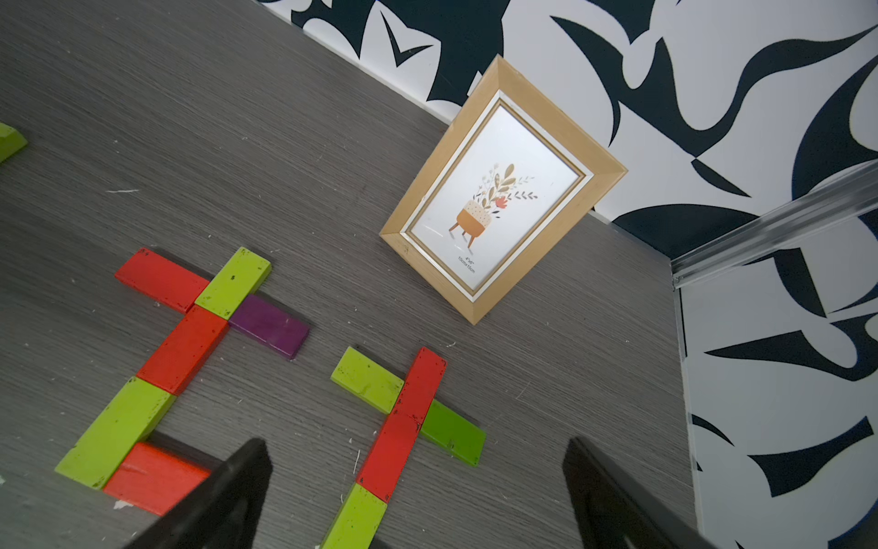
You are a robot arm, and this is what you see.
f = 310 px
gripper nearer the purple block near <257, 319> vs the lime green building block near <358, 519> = the lime green building block
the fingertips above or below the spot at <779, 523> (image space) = above
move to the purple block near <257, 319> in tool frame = 142 mm left; 59 mm down; 155 mm forward
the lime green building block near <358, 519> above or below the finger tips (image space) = below
